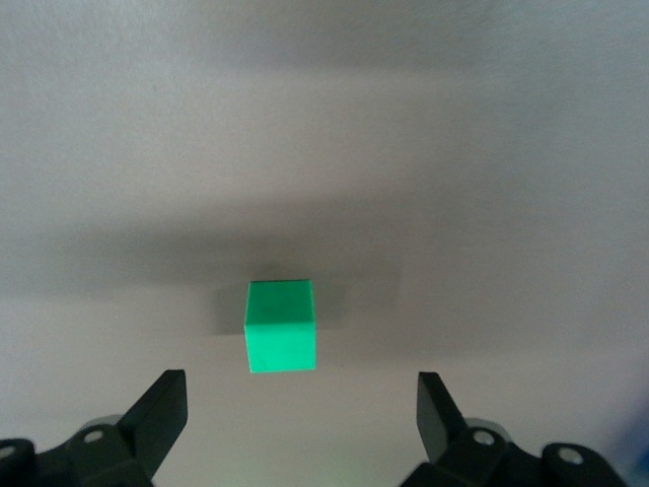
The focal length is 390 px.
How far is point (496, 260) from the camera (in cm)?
20.8
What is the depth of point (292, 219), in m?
0.187
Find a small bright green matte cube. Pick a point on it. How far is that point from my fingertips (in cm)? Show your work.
Where the fingertips would meet: pixel (302, 396), depth ≈ 16.4 cm
Small bright green matte cube: pixel (281, 327), depth ≈ 17.8 cm
Ahead = object depth − fingertip depth = 17.8 − 16.4 = 1.4 cm
Right of the fingertips ≈ -1.1 cm
Down from the fingertips ≈ -2.6 cm
Straight-line distance = √(ahead² + right² + down²) = √(1.4² + (-1.1)² + (-2.6)²) = 3.2 cm
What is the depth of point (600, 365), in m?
0.263
